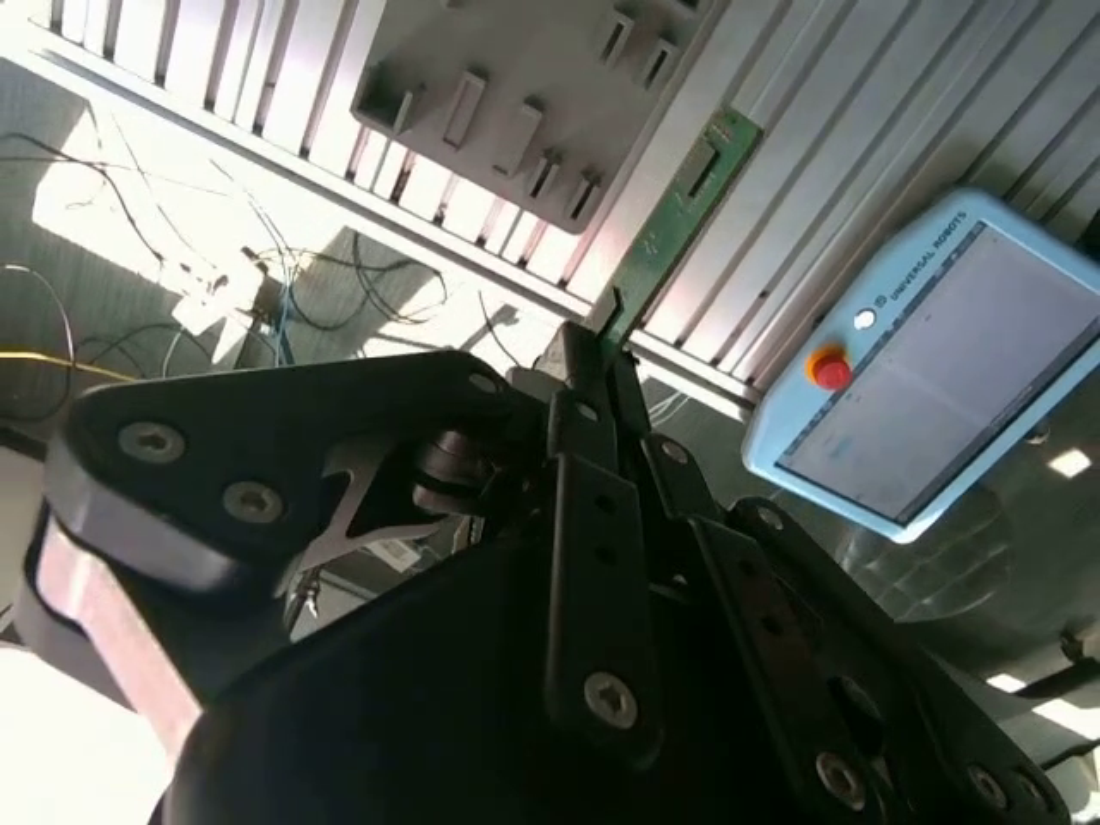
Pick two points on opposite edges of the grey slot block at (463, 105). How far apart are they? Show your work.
Actual size ≈ 5.4 cm
Endpoints: (448, 143), (476, 75)
Apparent size = √((476 - 448)² + (143 - 75)²) = 74 px
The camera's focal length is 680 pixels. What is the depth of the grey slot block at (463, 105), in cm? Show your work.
Depth = focal length × actual size / apparent size = 680 × 5.4 / 74 = 49.6 cm
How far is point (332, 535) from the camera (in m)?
0.10
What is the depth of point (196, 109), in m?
0.54
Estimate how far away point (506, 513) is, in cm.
11.5
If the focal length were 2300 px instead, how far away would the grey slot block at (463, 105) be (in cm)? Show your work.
Depth = focal length × actual size / apparent size = 2300 × 5.4 / 74 = 167.8 cm
